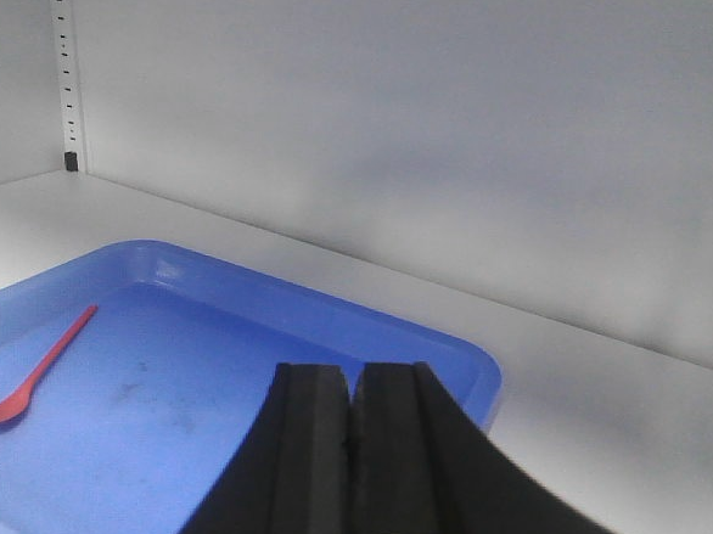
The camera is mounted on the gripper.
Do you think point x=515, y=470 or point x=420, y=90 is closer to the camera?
Point x=515, y=470 is the nearer one.
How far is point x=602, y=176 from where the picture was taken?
About 46.9 centimetres.
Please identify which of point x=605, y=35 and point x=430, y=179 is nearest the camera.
Point x=605, y=35, I think.
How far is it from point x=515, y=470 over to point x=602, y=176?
I'd say 43.0 centimetres.
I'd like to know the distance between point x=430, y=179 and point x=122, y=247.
Roughly 26.8 centimetres in a straight line.
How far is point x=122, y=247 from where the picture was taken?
I'd say 48.9 centimetres.
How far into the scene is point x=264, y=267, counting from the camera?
Approximately 55.7 centimetres.
